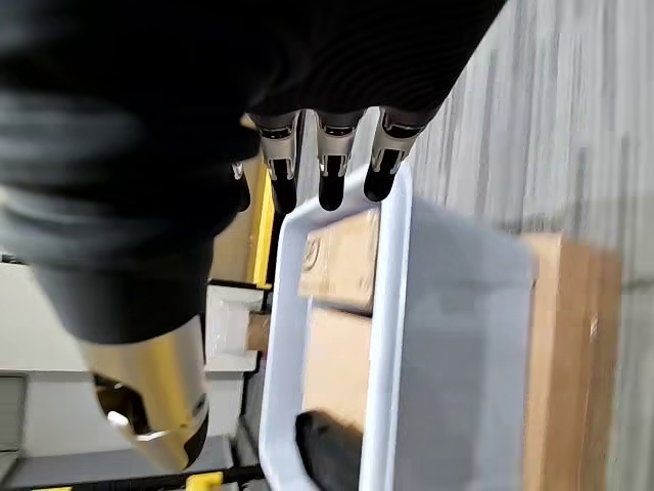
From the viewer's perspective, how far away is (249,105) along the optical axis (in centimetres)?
6.0

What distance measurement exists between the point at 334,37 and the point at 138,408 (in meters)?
0.09

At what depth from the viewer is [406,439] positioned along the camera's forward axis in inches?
10.32

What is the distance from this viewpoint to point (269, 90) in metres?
0.06

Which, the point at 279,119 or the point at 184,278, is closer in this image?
the point at 184,278

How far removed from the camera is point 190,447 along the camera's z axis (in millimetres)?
82

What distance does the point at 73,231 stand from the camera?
51 millimetres

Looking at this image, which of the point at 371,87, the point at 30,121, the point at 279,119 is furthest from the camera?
the point at 279,119

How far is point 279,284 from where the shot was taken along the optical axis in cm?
55.1

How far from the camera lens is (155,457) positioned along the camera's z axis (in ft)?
0.26

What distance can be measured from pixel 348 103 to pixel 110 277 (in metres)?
0.07

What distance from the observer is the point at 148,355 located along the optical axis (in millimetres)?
64

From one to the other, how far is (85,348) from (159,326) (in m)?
0.01

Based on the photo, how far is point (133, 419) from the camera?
0.07 m

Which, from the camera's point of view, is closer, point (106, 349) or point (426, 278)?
point (106, 349)

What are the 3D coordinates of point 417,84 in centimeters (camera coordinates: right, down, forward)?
(2.6, -4.3, 7.9)

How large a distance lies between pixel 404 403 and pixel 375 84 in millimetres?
247

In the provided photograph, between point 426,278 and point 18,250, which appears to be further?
point 426,278

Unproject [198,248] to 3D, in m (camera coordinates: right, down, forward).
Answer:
(-0.021, -0.002, 0.061)

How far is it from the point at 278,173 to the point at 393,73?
0.287 feet

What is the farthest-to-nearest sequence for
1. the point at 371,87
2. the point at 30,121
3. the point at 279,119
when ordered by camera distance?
the point at 279,119 → the point at 371,87 → the point at 30,121

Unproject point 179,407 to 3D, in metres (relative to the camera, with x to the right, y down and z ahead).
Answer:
(-0.030, 0.033, 0.074)

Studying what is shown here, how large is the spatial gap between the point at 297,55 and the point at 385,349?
200mm
